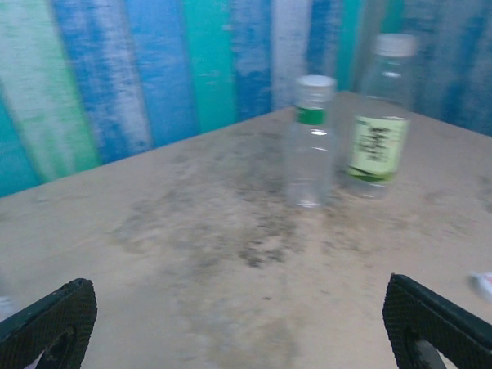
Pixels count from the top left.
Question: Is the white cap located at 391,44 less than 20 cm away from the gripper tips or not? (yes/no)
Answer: No

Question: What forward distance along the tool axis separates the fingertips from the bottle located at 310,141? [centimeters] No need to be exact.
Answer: 28 cm

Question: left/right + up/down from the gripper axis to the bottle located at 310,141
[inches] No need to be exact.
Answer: Right: 3 in, down: 2 in

